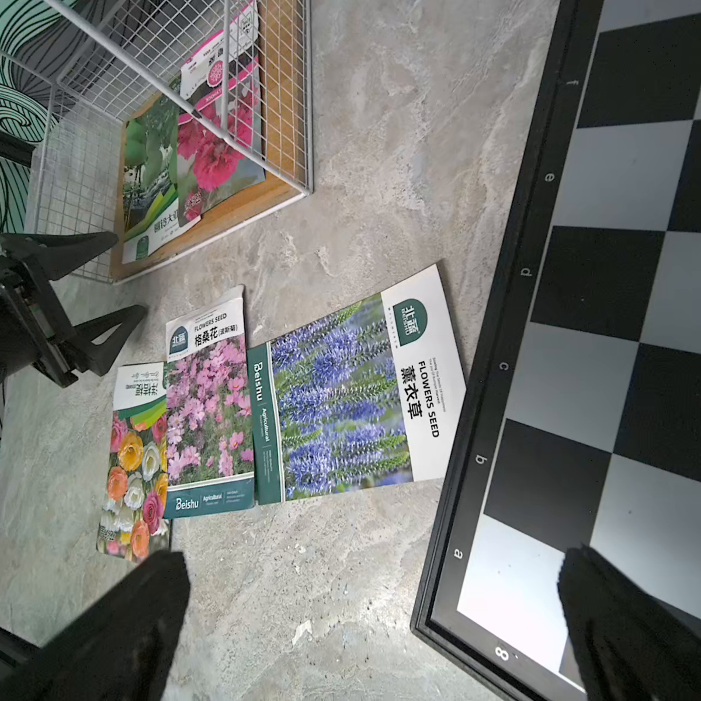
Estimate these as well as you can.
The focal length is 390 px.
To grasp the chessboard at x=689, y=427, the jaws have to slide right.
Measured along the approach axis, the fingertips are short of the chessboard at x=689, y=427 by 5 centimeters.
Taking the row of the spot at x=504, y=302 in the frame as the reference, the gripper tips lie below it.
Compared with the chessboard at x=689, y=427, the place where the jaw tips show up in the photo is lower.
